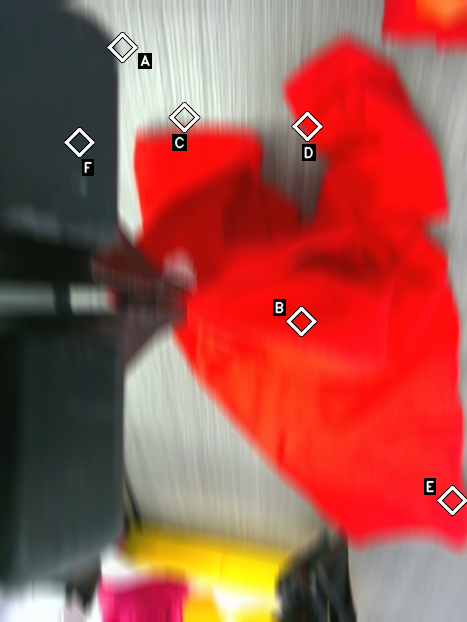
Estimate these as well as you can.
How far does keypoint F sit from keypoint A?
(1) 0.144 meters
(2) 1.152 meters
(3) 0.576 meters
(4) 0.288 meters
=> (4) 0.288 meters
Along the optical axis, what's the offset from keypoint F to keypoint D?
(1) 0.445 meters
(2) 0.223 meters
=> (2) 0.223 meters
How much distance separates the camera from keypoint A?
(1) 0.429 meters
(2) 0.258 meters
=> (2) 0.258 meters
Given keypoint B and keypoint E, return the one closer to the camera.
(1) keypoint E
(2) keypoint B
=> (2) keypoint B
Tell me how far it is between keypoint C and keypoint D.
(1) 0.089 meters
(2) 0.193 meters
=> (1) 0.089 meters
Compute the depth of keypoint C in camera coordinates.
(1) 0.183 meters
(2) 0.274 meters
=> (2) 0.274 meters
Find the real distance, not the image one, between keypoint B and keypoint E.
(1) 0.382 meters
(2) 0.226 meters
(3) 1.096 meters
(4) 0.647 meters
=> (1) 0.382 meters
